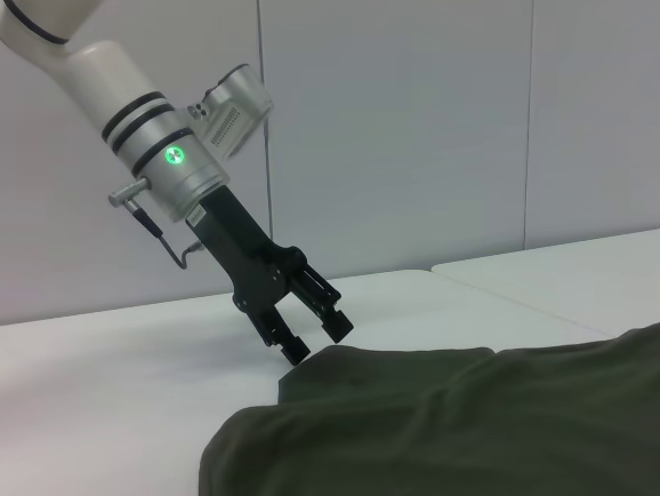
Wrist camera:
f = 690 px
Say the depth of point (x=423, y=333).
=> Roughly 66.9 centimeters
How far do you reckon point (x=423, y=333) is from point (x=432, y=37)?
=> Roughly 42.4 centimeters
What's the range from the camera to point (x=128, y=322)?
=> Roughly 74.2 centimeters
